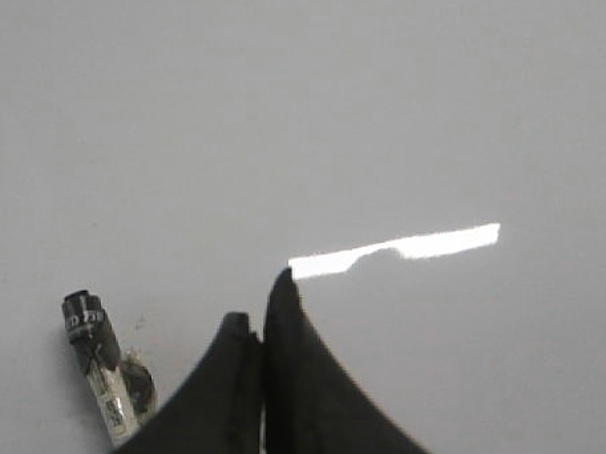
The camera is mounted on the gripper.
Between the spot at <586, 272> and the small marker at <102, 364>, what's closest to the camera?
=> The small marker at <102, 364>.
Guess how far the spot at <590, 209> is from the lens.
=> 378 millimetres.
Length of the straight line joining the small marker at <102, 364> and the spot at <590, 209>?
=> 278 millimetres.
